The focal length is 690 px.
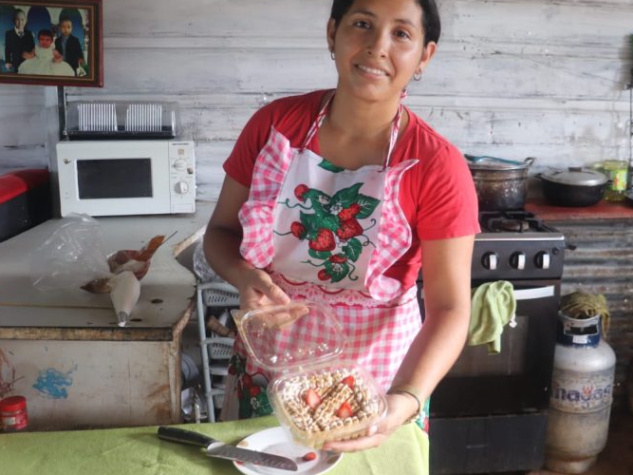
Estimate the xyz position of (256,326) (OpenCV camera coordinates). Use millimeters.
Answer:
(-111, 166, 1287)

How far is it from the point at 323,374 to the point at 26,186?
6.94 feet

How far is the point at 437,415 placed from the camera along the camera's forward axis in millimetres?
2845

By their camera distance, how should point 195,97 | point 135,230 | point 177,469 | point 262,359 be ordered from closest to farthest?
point 177,469, point 262,359, point 135,230, point 195,97

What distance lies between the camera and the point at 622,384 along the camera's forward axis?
355 cm

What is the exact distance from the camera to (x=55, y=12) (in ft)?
9.81

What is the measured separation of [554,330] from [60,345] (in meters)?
2.08

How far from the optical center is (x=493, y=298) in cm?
263

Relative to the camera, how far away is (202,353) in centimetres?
274

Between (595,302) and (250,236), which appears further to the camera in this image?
(595,302)

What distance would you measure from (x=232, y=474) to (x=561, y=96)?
2.78m

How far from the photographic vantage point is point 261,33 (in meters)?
3.10

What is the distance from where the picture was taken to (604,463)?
10.0 feet

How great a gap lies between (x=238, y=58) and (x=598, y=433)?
2.31 meters

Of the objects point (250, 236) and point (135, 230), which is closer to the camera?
point (250, 236)

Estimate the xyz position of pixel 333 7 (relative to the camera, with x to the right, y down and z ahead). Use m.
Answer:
(0.03, -0.45, 1.35)

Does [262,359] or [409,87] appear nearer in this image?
[262,359]

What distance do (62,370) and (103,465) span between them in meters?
0.36

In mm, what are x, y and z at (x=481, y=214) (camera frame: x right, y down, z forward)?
(717, -101, 2954)

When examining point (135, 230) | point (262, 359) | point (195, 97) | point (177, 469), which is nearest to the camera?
point (177, 469)

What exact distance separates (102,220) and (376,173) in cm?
181

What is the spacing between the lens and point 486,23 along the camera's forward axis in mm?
3161

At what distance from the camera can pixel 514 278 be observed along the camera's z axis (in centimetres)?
272
